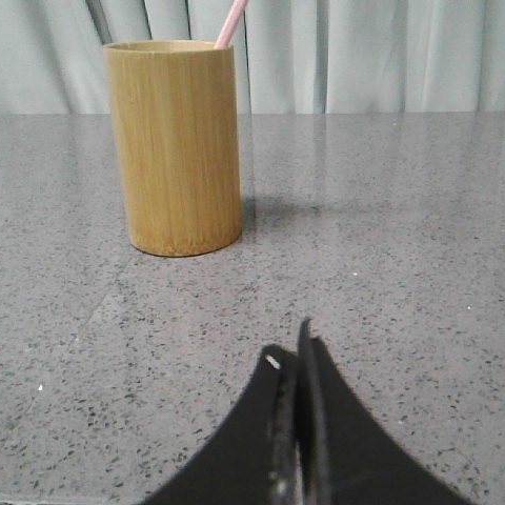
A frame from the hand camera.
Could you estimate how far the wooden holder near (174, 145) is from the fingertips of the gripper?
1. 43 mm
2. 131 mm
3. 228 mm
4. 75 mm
3
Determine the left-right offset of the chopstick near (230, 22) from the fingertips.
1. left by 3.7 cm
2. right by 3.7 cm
1
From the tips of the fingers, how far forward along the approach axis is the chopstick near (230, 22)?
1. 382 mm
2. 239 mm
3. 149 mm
2
